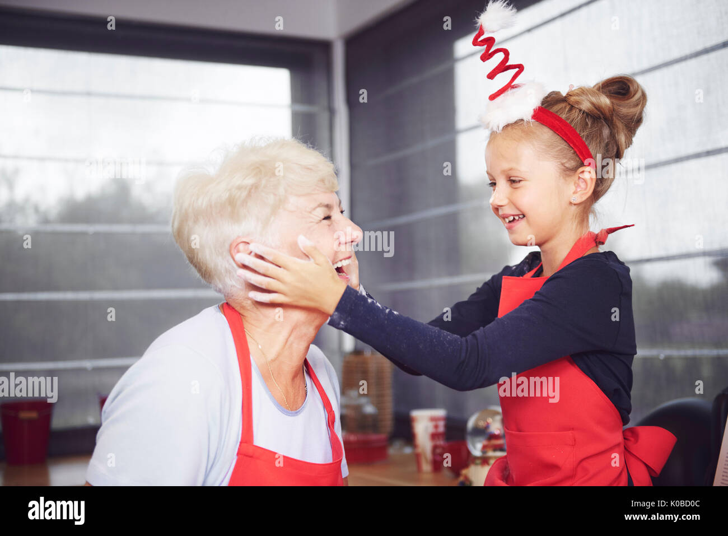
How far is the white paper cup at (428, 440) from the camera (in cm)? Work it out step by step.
Edges: (428, 408), (428, 473)
True size ≈ 26.6 cm
Size in pixels = 473 - 408 = 65 px
Focal length ≈ 690 px
Distance = focal length * true size / size in pixels = 690 * 26.6 / 65 = 282.4 cm
